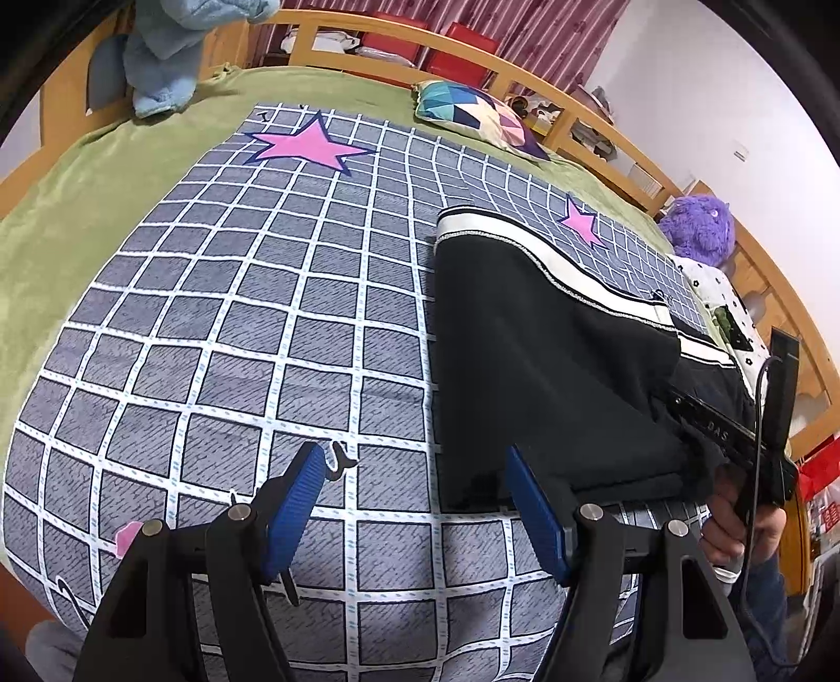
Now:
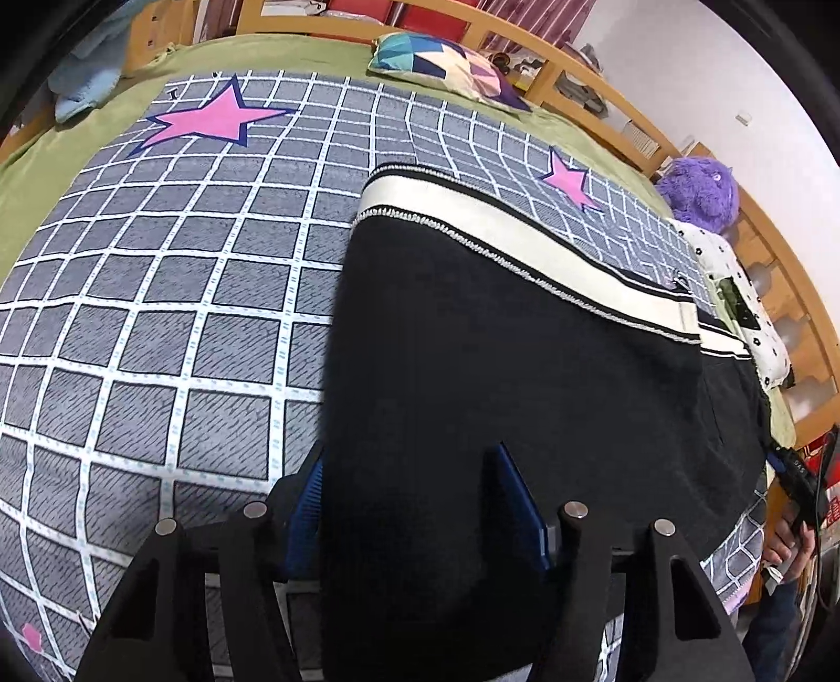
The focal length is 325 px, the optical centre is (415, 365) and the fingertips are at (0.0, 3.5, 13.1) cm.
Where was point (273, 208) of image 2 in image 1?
[387, 228]
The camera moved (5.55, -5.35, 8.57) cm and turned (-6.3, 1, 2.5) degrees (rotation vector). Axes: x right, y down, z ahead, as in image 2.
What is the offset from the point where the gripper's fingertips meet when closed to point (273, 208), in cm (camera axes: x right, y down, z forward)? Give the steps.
In image 1: (387, 228)
Lens distortion: too large to triangulate
Depth by eye ~ 17.4 cm
Right of the camera ~ -9.0 cm
Down from the camera ~ -10.0 cm
Offset = (right, down, depth) - fingertips = (-9.0, -10.0, 17.4) - (0.0, 3.5, 13.1) = (-9.0, -13.5, 4.3) cm
Would closing now pinch that exact spot? no
